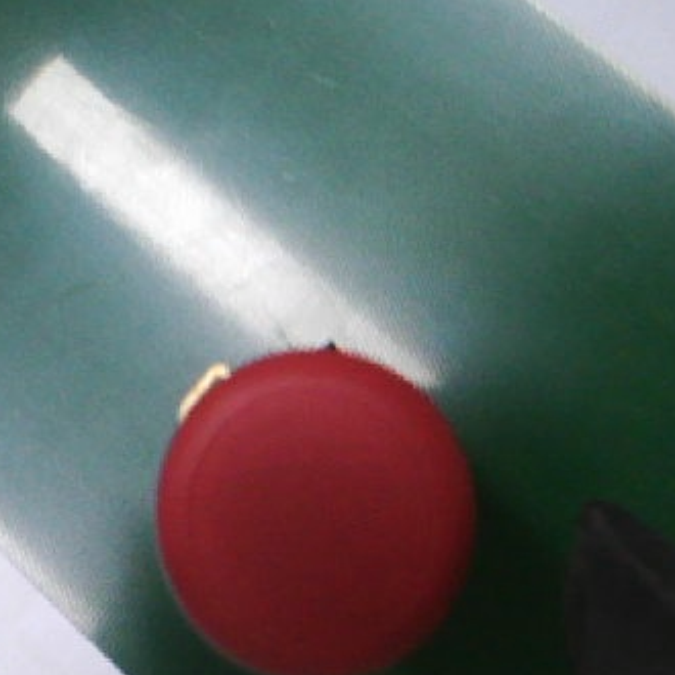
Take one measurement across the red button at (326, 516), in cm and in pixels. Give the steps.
True size ~ 4.2 cm
Edge pixels: (158, 516), (473, 516)
Size in the image = 473 - 158 = 315 px
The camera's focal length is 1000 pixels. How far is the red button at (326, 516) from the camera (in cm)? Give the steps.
Depth = focal length * true size / size in the image = 1000 * 4.2 / 315 = 13.3 cm
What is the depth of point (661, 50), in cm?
25.9
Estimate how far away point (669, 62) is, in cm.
25.9
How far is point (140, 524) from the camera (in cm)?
19.6
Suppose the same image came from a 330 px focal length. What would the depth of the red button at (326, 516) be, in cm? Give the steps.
Depth = focal length * true size / size in the image = 330 * 4.2 / 315 = 4.4 cm
